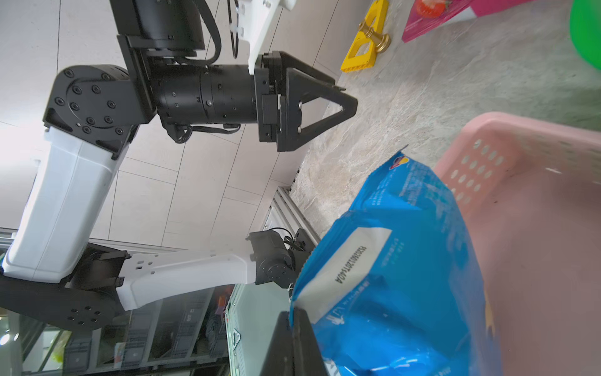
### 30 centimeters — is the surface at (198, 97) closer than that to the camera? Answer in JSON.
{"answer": true}

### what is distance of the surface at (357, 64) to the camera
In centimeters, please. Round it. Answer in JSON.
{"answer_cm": 47}

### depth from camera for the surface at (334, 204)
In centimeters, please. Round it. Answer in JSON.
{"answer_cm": 46}

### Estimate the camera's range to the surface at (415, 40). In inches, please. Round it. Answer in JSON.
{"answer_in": 14}

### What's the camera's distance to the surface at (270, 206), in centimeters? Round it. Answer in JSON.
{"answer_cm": 74}

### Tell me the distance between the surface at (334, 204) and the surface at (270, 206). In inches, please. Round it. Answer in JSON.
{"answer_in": 13}

